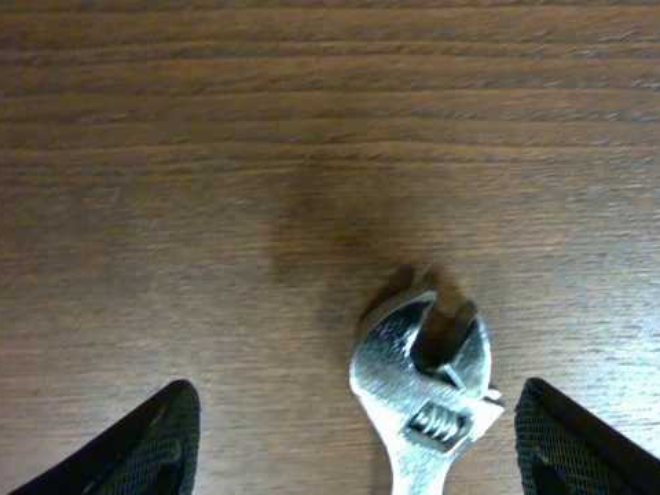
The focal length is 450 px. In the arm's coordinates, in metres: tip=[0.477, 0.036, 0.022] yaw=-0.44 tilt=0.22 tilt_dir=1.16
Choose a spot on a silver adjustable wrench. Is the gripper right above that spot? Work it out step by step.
Silver adjustable wrench: pixel (432, 407)
Where the gripper would land: (365, 361)
Error right in the picture ≈ 0.017 m
Error up in the picture ≈ -0.013 m
Picture right, in the arm's axes = (cos(yaw), sin(yaw)) = (cos(-0.44), sin(-0.44)) = (0.905, -0.426)
Picture up, in the arm's axes = (-sin(yaw), cos(yaw)) = (0.426, 0.905)
Move = error right × picture right + error up × picture up = 0.017 × (0.905, -0.426) + (-0.013) × (0.426, 0.905) = (0.010, -0.019) m
Goal = tip + move = (0.477, 0.036) + (0.010, -0.019) = (0.487, 0.017) m
Length of the move = √(0.010² + (-0.019)²) = 0.021 m
Lined up (within 0.02 m)? 0.021 ≥ 0.02, so no
